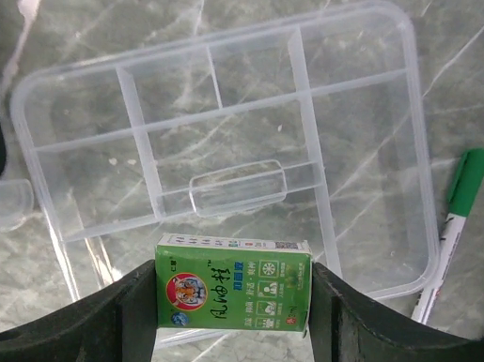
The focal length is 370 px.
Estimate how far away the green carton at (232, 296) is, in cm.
13.7
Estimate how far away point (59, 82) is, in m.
0.20
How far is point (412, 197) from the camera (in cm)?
22.3
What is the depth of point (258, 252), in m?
0.13
